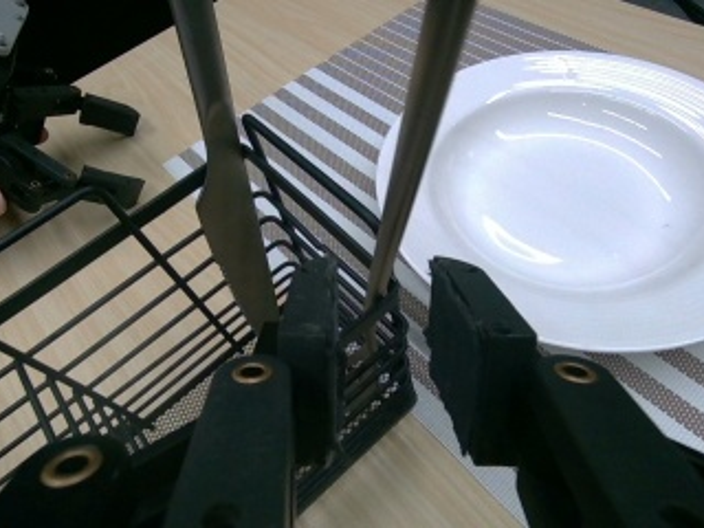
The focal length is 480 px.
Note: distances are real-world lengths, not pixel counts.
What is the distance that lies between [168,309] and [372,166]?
0.529 feet

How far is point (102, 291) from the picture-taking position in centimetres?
29.8

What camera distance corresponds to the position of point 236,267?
0.180 m

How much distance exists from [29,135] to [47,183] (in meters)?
0.076

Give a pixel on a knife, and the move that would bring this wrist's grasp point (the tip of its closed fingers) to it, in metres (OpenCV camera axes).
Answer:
(223, 188), offset (-0.050, -0.032, 0.047)

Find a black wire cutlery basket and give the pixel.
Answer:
(42, 331)

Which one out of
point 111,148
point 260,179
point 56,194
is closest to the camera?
point 56,194

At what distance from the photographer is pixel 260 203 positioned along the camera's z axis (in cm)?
32.2

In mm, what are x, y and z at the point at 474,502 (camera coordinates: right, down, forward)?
(53, 104, 208)

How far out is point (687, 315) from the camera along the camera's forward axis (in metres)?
0.209

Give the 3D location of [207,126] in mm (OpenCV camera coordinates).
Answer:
(-44, -42, 146)

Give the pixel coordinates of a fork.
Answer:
[416, 141]

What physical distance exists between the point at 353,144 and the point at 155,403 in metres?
0.211

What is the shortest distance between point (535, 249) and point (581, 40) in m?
0.213

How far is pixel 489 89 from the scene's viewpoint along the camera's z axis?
12.17 inches

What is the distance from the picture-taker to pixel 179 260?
0.304 m

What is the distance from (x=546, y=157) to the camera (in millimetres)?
301

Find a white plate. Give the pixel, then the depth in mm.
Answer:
(623, 188), 280 mm

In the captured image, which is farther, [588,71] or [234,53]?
[234,53]

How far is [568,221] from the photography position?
0.895 ft

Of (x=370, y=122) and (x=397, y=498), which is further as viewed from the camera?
(x=370, y=122)
